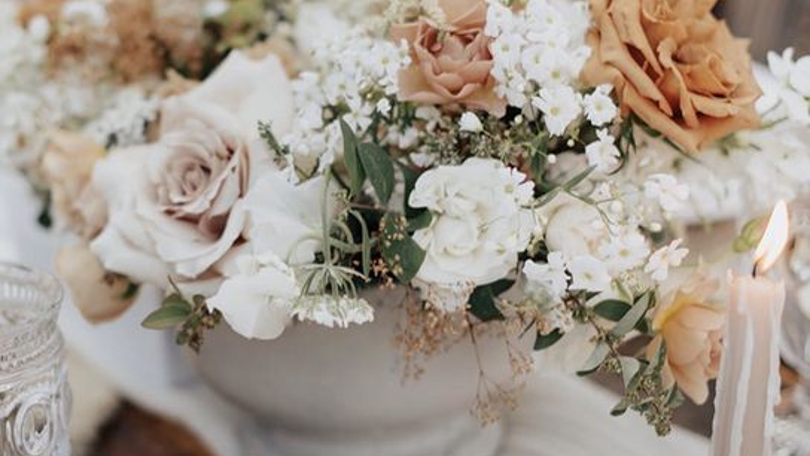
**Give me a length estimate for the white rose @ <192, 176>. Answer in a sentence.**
It's about 10.8 cm long.

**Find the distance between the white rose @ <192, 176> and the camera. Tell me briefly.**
105.1 cm or so.

